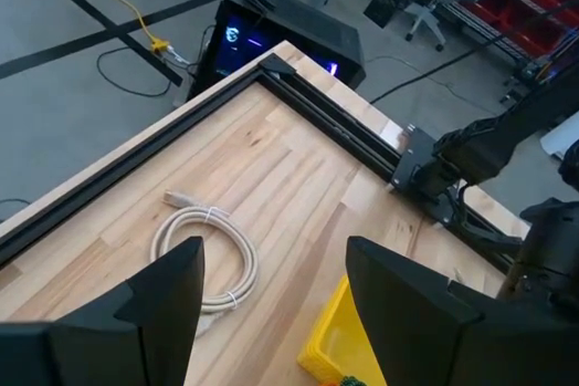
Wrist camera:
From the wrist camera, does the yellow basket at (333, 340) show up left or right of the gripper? right
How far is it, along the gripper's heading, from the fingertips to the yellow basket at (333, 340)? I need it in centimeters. 24.5 centimeters
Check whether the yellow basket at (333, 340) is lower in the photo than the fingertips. yes
